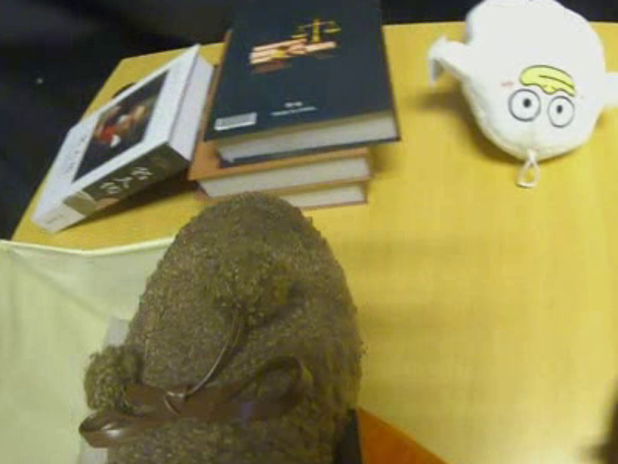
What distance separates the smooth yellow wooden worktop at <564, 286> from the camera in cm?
Around 37.2 centimeters
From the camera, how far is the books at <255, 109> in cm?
Around 42.8 centimeters
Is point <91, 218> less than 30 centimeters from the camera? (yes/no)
No
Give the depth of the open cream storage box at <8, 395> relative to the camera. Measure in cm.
Around 34.7 centimeters
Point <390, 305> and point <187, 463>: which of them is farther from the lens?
Point <390, 305>
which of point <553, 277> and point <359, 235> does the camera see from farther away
Point <359, 235>
